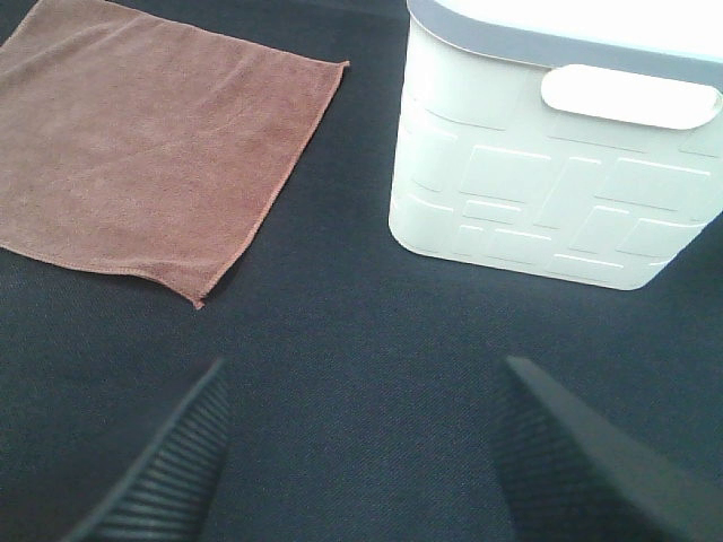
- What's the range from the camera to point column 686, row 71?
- 271 millimetres
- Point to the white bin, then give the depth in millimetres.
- column 555, row 180, 347 millimetres
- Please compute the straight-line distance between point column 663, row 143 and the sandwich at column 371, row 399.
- sandwich not visible
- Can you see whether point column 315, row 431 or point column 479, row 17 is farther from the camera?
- point column 315, row 431
